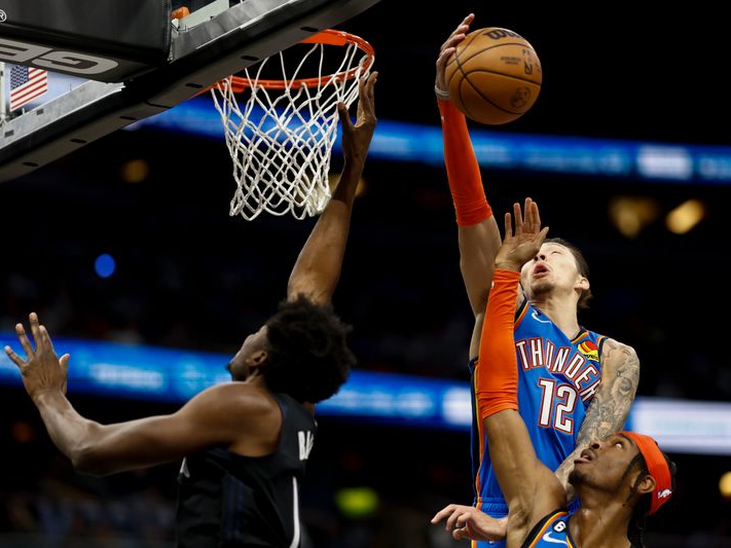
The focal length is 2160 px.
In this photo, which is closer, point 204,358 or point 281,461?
point 281,461

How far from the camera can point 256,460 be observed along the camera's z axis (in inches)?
216

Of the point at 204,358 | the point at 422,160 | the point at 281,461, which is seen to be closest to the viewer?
the point at 281,461

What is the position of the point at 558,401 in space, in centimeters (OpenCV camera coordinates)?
(67, 44, 752)

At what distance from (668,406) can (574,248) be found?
17.8 meters

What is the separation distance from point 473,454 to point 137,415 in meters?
19.2

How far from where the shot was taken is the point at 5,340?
21821 mm

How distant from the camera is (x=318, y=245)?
700 cm

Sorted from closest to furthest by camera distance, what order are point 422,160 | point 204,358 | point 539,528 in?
point 539,528
point 204,358
point 422,160

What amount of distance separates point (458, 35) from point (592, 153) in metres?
22.2

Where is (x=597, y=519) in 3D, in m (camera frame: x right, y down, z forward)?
(0.72, 0.76, 6.70)

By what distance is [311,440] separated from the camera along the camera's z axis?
19.0 feet

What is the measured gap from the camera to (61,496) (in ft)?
68.0

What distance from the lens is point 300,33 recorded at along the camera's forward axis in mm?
6258

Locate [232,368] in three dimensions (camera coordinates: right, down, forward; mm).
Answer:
(-363, 259, 5923)

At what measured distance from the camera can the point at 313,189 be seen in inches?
318

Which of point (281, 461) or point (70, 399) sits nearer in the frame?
point (281, 461)

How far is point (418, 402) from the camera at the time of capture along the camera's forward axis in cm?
2541

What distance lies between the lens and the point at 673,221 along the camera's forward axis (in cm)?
3304

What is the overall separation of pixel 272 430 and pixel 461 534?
166 centimetres

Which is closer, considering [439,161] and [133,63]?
[133,63]

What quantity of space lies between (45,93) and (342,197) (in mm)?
1164

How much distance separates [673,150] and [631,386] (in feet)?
74.4
